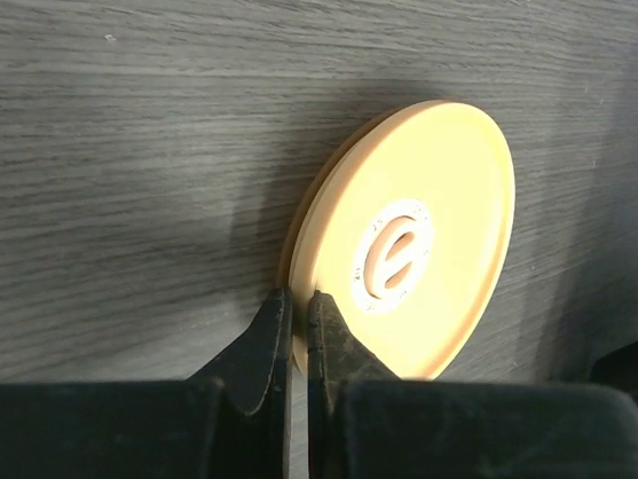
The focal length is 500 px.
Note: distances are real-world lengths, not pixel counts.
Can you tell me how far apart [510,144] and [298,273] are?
5.35 inches

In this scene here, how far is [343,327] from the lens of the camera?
0.11m

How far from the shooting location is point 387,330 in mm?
179

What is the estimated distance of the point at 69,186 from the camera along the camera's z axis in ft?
0.37

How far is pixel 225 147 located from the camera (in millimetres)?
136

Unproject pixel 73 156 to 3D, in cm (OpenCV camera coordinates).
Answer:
(-5.7, -1.9, 11.2)

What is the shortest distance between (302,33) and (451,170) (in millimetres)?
68

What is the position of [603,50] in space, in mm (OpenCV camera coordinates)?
(143, -95, 251)

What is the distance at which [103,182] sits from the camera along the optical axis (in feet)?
0.39

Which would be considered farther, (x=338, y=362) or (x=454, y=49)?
(x=454, y=49)

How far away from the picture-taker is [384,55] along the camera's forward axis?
16.2cm

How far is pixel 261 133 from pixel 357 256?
48mm

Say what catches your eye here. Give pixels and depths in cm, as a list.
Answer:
- lid (417, 236): 17.1 cm

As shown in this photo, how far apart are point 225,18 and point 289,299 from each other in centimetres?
7.4

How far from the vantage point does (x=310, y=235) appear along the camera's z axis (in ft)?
0.44

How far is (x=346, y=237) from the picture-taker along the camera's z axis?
0.15 m

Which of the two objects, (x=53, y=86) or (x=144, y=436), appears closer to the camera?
(x=144, y=436)

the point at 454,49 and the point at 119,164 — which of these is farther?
the point at 454,49
